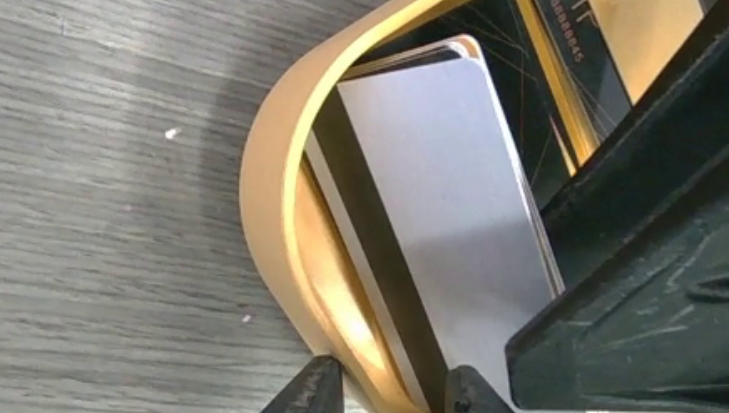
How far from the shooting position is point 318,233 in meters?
0.16

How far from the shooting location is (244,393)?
0.565 ft

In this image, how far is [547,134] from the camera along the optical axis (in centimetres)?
18.5

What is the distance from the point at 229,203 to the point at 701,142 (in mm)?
100

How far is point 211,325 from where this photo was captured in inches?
6.61

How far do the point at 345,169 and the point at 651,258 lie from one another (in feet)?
0.22

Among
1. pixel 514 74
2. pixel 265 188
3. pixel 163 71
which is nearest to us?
pixel 265 188

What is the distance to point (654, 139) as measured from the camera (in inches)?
5.22

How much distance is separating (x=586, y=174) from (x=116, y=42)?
0.10m

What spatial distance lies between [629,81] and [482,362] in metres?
0.10

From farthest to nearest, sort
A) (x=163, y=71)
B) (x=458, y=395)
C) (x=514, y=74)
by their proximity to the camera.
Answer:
1. (x=514, y=74)
2. (x=163, y=71)
3. (x=458, y=395)

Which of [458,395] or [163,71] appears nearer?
[458,395]

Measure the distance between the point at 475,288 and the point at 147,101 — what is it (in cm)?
8.0

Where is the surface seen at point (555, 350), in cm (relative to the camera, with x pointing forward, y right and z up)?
(11.5, 3.1, -2.3)

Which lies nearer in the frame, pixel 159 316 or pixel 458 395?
pixel 458 395

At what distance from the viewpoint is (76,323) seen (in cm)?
15.6

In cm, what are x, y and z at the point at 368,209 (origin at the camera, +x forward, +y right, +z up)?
(15.3, 0.1, -0.1)

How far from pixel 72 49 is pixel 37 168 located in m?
0.03

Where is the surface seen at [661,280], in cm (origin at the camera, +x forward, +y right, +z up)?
(10.5, 4.4, -1.1)

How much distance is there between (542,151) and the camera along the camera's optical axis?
7.19 inches

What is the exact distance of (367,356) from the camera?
0.15 meters

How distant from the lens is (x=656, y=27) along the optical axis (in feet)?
0.66
